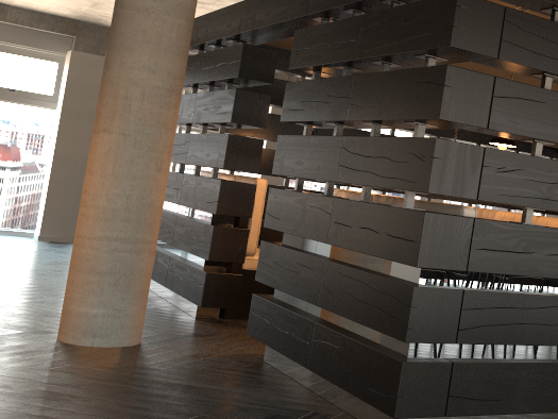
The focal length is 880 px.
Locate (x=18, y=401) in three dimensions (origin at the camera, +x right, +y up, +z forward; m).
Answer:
(-1.18, -0.94, 5.23)

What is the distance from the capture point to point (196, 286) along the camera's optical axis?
327 inches

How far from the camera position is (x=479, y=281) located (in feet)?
15.8

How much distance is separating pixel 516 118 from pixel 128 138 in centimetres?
295

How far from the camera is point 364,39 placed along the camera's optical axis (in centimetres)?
566

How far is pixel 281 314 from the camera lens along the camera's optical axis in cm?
635

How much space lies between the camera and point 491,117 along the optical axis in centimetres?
470

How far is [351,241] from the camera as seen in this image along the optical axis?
544 cm

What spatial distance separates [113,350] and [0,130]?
8.55m

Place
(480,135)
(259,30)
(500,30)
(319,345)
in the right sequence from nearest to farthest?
1. (500,30)
2. (319,345)
3. (259,30)
4. (480,135)

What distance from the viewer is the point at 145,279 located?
694 centimetres

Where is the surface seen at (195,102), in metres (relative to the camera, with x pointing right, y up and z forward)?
(-0.73, 1.01, 9.22)

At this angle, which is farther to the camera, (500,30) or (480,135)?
(480,135)

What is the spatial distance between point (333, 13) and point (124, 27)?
4.50ft

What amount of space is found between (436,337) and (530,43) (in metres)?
1.68

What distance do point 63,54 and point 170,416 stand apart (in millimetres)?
10411

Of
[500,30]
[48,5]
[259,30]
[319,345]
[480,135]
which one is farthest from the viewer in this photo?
[48,5]

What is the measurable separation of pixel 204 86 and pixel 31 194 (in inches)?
233

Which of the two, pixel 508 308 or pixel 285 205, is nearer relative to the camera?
pixel 508 308

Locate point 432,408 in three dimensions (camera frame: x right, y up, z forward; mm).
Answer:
(763, -1048, 4716)

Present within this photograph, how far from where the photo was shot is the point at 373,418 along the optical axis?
16.4ft

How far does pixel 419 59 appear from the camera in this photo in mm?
5225

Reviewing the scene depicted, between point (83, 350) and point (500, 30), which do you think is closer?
point (500, 30)
